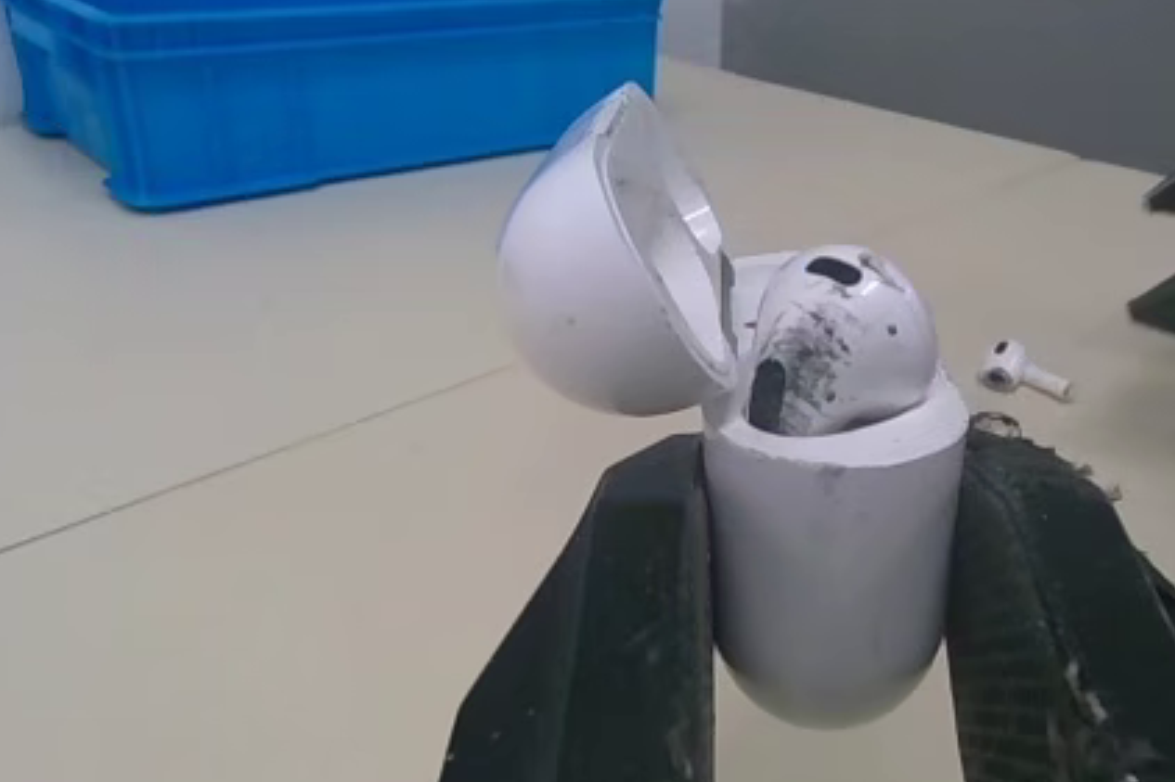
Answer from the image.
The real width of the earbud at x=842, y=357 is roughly 1.4 cm.
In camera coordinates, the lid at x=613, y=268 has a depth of 7.4 cm.
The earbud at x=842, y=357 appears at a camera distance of 7.9 cm.
